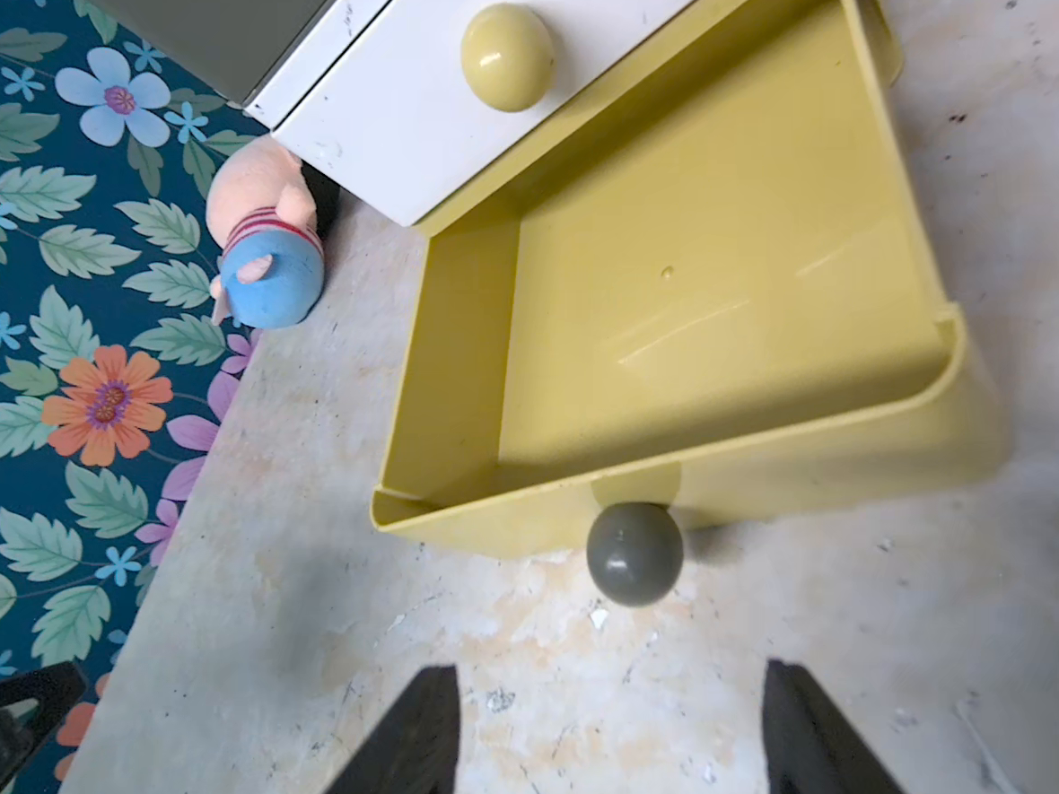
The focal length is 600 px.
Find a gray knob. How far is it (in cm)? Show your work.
Position in the image: (633, 556)
Opposite edges: (586, 554), (684, 554)
Size in pixels = 684 − 586 = 98 px
Actual size ≈ 2.8 cm
Distance from the camera = focal length × actual size ÷ size in pixels = 600 × 2.8 ÷ 98 = 17.1 cm
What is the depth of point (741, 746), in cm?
16.7
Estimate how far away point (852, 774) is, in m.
0.07
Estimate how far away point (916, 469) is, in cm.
14.6
